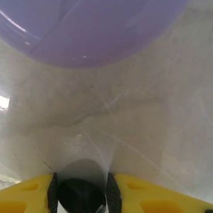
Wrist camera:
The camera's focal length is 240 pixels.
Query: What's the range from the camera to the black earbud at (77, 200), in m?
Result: 0.087 m
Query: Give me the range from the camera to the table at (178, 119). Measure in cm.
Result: 8.1 cm
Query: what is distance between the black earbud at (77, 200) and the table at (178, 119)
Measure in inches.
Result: 1.8 in
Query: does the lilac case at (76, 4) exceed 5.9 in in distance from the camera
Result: no
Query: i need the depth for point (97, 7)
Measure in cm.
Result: 6.2 cm
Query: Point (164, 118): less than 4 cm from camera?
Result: no
